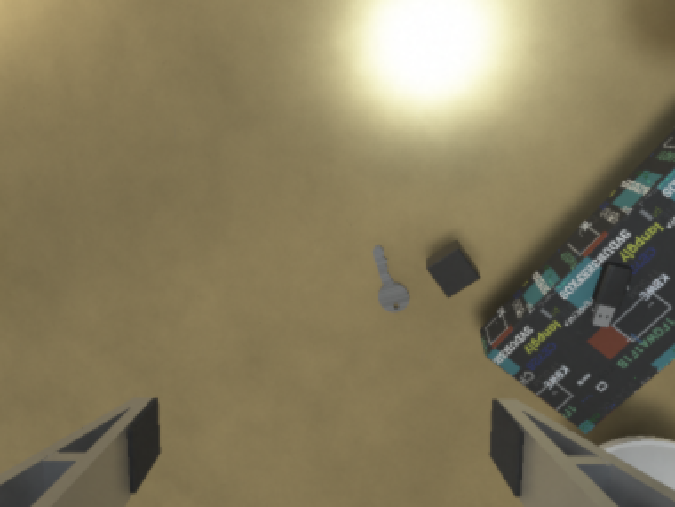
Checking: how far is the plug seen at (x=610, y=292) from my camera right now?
It's roughly 283 mm from the lens.
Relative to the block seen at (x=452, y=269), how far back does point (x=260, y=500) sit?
The gap is 98 mm.
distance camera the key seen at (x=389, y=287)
352 mm.
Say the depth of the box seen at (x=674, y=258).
Around 283 mm.
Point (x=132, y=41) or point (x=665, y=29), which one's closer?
Should be point (x=665, y=29).
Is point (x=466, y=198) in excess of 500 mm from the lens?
nope
